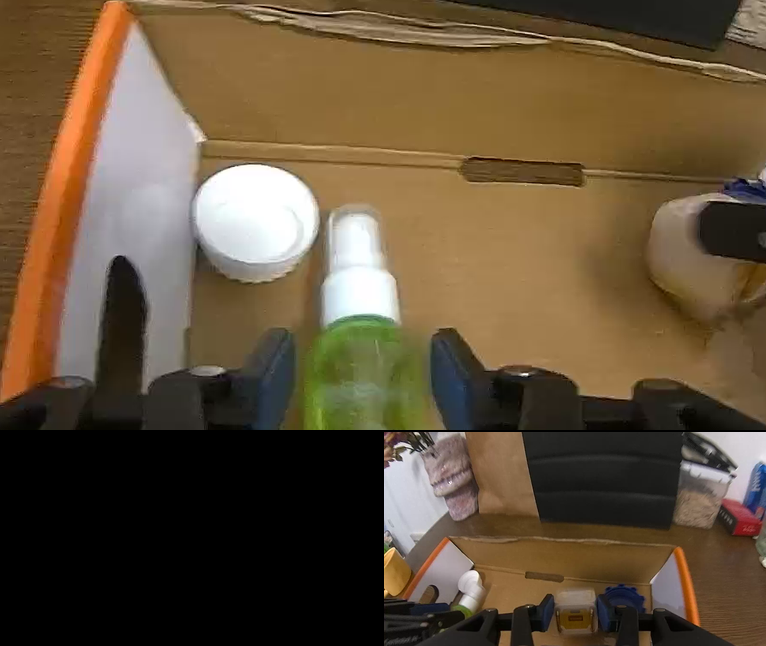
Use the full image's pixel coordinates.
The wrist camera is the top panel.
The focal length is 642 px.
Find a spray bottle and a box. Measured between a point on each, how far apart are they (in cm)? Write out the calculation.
Spray bottle: pixel (362, 383), depth ≈ 16.3 cm
Box: pixel (72, 164), depth ≈ 13.9 cm
Offset across the image ≈ 8.9 cm
Depth offset = 16.3 − 13.9 = 2.4 cm
Straight-line distance = √(offset across the image² + depth offset²) = √(8.9² + 2.4²) = 9.2 cm
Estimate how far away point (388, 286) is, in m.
0.188
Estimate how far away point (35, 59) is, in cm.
26.3
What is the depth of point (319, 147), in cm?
24.8
